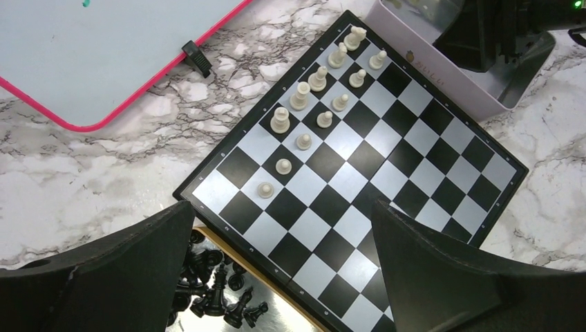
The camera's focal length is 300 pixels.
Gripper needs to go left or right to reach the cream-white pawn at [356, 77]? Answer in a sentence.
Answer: Relative to the gripper, the cream-white pawn at [356, 77] is on the right.
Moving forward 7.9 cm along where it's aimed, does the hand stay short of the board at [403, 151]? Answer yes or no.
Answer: Yes.
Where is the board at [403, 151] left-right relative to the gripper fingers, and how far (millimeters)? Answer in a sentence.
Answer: Centering the tool tip on the board at [403, 151] calls for a sideways translation of 127 mm right.
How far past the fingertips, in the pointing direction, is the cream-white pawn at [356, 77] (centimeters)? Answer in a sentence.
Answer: The gripper's remaining advance to be level with the cream-white pawn at [356, 77] is 19.9 cm.
